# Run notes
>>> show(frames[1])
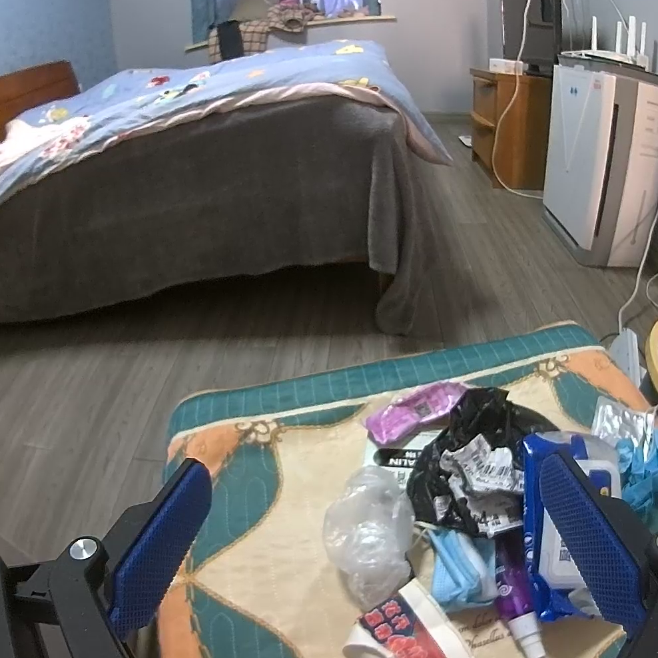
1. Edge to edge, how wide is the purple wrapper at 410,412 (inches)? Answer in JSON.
{"value_in": 1.5}
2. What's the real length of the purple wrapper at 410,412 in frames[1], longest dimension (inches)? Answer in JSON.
{"value_in": 4.0}
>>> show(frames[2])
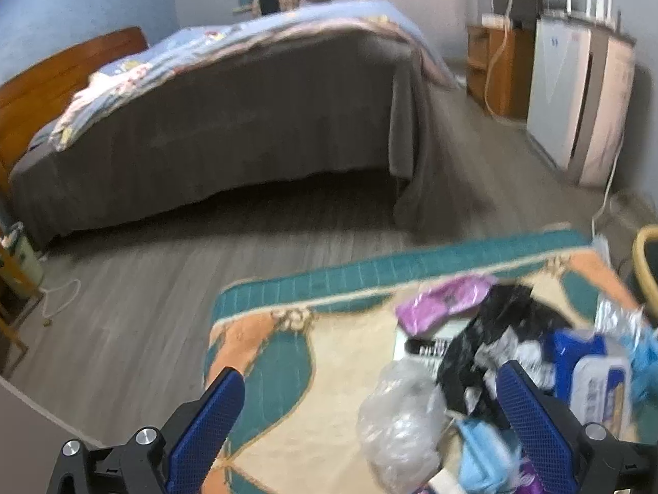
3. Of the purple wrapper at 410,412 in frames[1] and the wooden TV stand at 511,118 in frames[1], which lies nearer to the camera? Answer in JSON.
{"value": "purple wrapper"}
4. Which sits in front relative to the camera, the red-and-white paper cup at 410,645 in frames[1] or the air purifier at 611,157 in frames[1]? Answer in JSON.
{"value": "red-and-white paper cup"}
